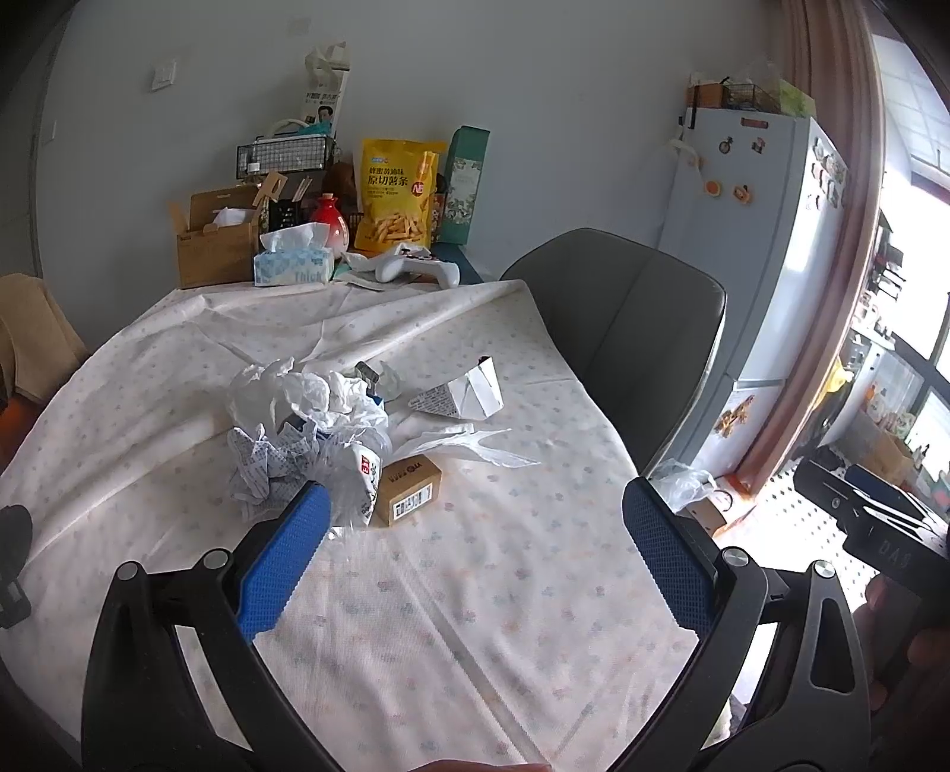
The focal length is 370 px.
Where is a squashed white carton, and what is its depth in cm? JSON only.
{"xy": [470, 395], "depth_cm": 33.5}
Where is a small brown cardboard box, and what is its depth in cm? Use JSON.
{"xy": [411, 489], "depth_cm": 22.9}
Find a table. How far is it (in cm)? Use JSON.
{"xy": [475, 623], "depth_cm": 18.1}
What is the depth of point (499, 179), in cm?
99.2
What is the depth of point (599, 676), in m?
0.153
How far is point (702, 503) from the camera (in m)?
1.137
